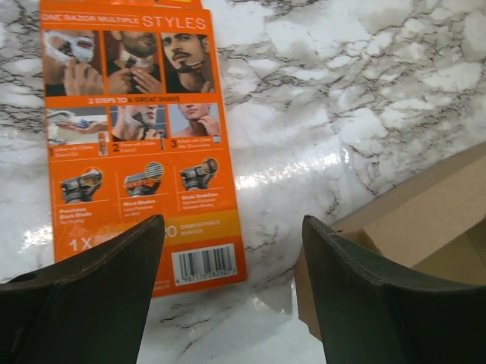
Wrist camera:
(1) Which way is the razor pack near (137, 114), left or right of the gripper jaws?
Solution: left
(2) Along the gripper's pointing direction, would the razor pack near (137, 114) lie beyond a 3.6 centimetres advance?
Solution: yes
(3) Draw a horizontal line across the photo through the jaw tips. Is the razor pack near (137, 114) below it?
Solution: no
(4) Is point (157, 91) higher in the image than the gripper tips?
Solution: yes
